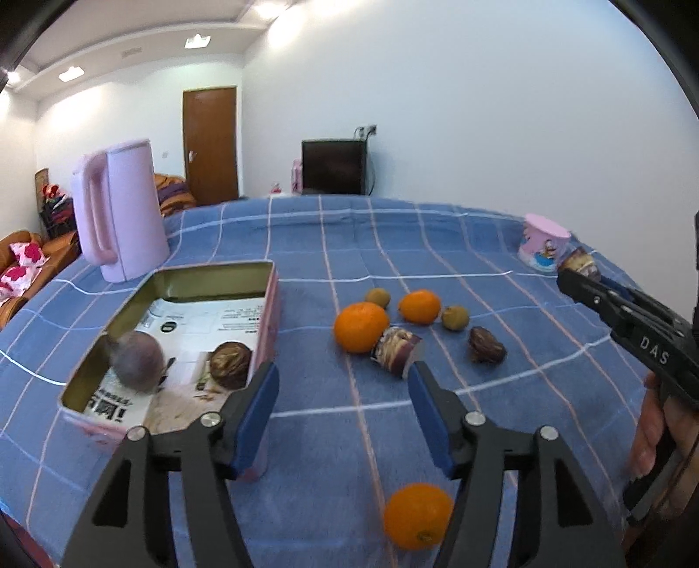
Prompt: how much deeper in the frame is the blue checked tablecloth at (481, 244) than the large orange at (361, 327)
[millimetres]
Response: about 250 millimetres

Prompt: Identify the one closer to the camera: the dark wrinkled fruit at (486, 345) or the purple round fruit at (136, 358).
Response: the purple round fruit

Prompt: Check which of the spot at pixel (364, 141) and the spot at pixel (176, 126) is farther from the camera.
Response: the spot at pixel (176, 126)

